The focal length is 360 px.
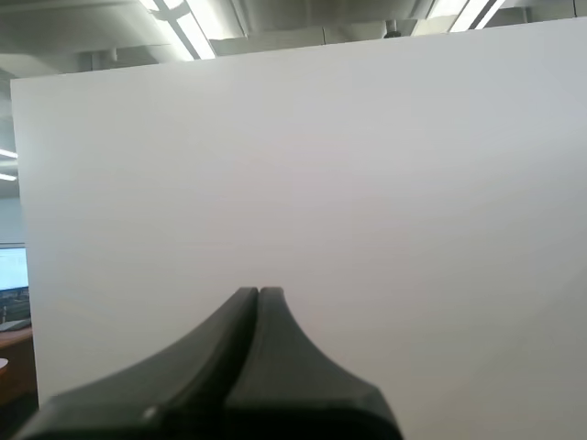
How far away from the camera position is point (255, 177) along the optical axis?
57.4cm

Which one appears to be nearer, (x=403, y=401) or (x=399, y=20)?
(x=403, y=401)

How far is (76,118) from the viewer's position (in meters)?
0.594

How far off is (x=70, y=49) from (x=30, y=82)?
8.701 ft

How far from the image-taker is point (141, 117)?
0.588 m

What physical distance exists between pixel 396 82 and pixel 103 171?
50.1cm

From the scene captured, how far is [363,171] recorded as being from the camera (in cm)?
56.4

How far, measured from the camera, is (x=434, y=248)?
55.3 cm

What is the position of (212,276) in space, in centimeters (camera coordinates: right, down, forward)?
(-14.1, 9.2, 57.4)

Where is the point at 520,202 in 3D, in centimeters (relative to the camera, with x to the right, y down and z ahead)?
(34.2, -2.6, 54.8)

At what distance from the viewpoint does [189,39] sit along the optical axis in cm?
241.1

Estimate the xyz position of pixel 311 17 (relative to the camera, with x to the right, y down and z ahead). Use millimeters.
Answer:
(82, -1458, 2563)

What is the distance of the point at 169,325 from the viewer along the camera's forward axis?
0.577 metres

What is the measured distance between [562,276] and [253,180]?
50.1 cm

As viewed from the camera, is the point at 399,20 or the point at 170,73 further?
the point at 399,20

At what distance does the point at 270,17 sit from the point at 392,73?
92.98 inches

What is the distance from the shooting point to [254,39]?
9.070 ft

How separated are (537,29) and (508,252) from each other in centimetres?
35.1

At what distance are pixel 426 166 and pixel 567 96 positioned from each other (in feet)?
0.798

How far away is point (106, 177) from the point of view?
0.589 meters
